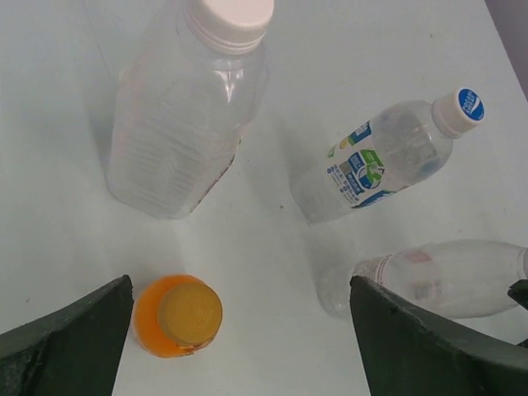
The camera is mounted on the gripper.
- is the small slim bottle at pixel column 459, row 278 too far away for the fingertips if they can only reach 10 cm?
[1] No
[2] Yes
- 2
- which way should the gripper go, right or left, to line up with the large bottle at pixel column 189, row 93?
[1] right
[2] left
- 2
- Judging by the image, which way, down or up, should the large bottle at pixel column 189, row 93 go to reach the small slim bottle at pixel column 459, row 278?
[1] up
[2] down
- 2
